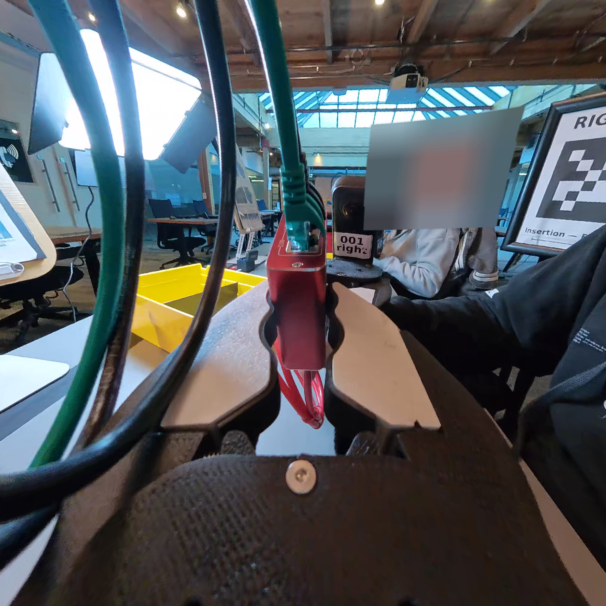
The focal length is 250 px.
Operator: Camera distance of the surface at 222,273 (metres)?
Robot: 0.080 metres
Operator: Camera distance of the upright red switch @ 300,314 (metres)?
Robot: 0.110 metres
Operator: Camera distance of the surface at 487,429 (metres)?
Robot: 0.062 metres
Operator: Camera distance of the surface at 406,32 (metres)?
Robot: 3.708 metres
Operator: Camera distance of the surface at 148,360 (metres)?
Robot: 0.425 metres
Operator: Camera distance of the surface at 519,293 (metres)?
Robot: 0.353 metres
